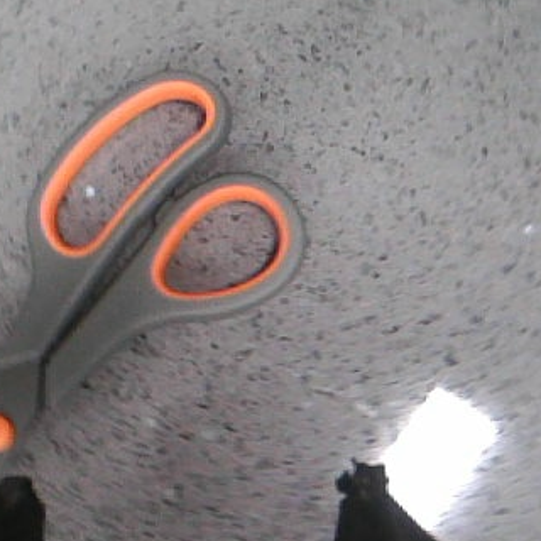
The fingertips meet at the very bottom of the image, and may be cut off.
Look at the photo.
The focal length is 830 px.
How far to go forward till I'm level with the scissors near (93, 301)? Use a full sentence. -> Along where the gripper points, the separation between its tips and the scissors near (93, 301) is 0.138 m.
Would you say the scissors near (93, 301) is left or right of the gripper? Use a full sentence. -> Aligning the TCP with the scissors near (93, 301) requires a shift to the left.
